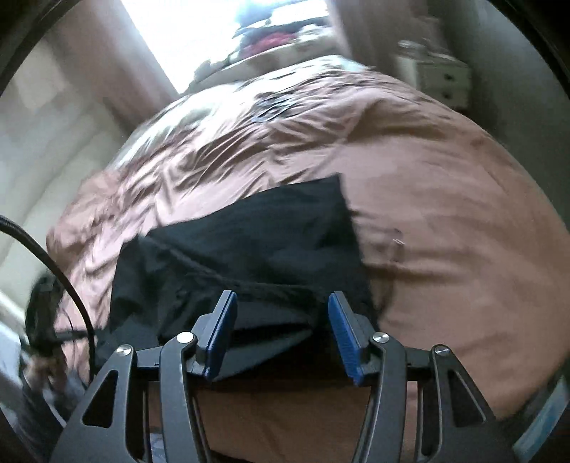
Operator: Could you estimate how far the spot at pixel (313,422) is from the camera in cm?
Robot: 17.1 cm
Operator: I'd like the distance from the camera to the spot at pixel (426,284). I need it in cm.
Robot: 20.5 cm
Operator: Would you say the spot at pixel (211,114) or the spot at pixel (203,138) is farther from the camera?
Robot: the spot at pixel (211,114)
